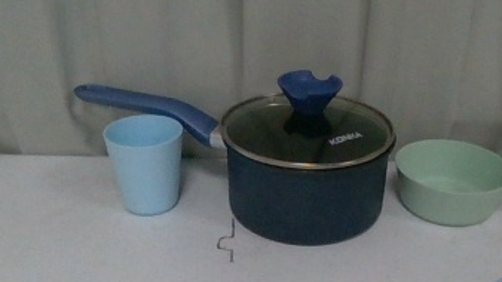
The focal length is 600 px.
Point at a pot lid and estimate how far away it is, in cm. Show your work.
Location: (288, 128)
Opposite edges: (222, 120), (388, 120)
Size in the image = 388 − 222 = 166 px
Physical size ≈ 16.3 cm
Distance from the camera = focal length × physical size / size in the image = 600 × 16.3 / 166 = 58.9 cm
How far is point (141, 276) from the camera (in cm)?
52.2
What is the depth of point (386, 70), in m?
0.622
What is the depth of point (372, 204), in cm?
57.3
